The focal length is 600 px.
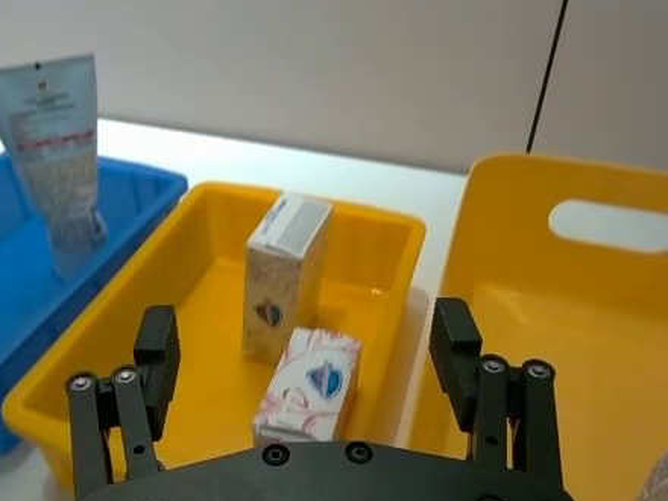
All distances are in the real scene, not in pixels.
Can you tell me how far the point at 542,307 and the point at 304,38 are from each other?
320mm

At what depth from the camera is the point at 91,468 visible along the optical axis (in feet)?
0.424

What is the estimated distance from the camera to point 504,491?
11.4cm

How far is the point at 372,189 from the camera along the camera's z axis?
1.879ft

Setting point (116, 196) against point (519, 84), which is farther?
point (519, 84)

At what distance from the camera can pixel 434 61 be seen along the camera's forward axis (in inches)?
21.08

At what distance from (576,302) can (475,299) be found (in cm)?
7.1

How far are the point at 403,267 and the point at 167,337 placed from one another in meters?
0.233

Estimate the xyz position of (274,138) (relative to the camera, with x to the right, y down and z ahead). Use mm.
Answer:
(-65, -119, 636)

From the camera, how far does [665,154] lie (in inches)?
20.80

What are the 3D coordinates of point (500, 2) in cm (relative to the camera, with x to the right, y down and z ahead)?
(13.3, -20.0, 49.2)

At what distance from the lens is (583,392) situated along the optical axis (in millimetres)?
388

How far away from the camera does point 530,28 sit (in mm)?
497

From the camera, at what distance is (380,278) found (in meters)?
0.447

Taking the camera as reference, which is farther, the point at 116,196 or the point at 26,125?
the point at 116,196

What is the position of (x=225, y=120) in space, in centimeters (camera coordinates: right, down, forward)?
(-11.8, -14.1, 64.0)

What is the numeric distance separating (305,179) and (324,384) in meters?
0.354

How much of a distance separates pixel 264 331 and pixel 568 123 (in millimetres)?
338

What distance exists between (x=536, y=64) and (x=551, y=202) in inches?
6.33

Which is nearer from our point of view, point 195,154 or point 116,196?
point 116,196

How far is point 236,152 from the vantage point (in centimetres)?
62.1

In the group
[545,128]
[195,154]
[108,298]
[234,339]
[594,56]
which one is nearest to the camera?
[108,298]

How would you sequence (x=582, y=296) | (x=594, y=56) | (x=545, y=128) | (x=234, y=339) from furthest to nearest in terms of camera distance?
(x=545, y=128)
(x=594, y=56)
(x=582, y=296)
(x=234, y=339)
